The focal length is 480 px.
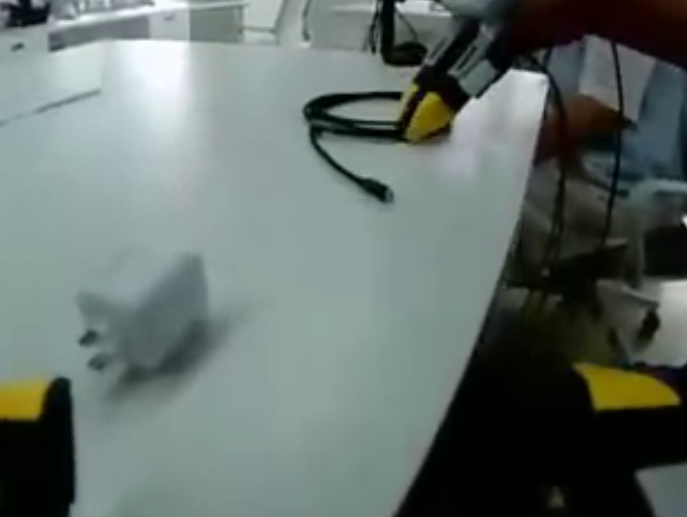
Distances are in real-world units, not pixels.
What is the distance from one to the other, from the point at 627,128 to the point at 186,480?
3.364 feet

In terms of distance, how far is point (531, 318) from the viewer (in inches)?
49.31

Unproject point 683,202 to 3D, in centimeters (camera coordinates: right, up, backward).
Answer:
(77.5, 8.5, -88.3)

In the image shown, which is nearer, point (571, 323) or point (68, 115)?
point (68, 115)

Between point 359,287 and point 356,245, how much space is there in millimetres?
39

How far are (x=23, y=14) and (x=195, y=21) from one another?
1.464 meters

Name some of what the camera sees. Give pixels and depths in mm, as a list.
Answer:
- small white cube-shaped charger adapter (144, 307): 165 mm

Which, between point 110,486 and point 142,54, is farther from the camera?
point 142,54

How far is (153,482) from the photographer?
0.453ft

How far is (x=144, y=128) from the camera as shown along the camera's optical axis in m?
0.455

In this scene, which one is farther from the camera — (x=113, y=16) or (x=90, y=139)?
(x=113, y=16)

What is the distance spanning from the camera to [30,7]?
2437 millimetres

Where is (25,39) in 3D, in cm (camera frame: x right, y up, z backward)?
(-172.9, 111.8, -197.0)

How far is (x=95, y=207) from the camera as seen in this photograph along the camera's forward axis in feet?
0.990

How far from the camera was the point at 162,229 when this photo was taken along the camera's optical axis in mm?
278

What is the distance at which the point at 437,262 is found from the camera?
0.254 meters

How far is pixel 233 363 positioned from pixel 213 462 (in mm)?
49

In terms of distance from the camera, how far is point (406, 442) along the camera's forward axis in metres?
0.158
